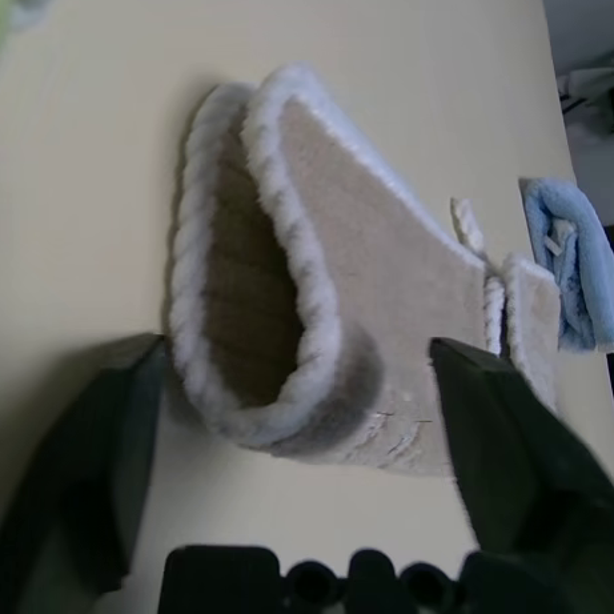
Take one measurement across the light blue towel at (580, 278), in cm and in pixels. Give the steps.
Physical span ≈ 16.6 cm
Edge pixels: (552, 178), (601, 350)
Span in pixels = √((601 − 552)² + (350 − 178)²) = 179 px
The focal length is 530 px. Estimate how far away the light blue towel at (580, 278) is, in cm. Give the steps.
Depth = focal length × physical span / span in pixels = 530 × 16.6 / 179 = 49.2 cm
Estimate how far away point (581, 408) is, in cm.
54.3
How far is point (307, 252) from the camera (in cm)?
12.8
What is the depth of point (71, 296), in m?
0.114
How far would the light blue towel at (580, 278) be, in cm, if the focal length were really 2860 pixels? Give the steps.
Depth = focal length × physical span / span in pixels = 2860 × 16.6 / 179 = 265.2 cm
